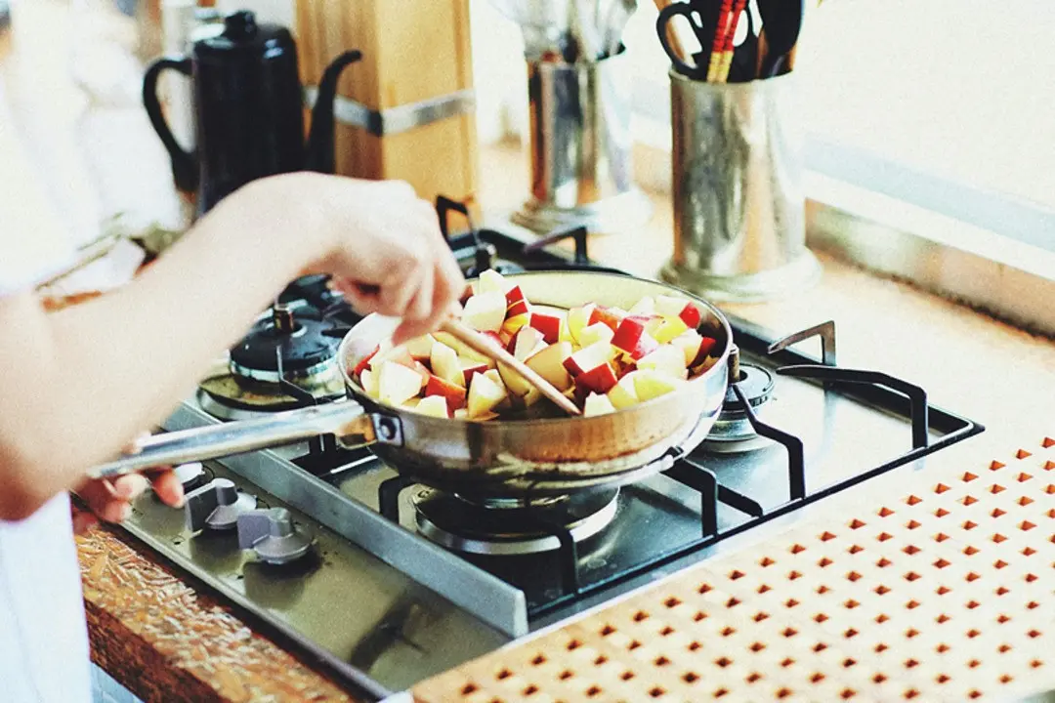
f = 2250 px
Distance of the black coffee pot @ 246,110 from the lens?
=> Roughly 217 centimetres.
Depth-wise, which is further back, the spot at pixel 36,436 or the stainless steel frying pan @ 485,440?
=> The stainless steel frying pan @ 485,440.
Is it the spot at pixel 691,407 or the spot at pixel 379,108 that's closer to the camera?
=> The spot at pixel 691,407.
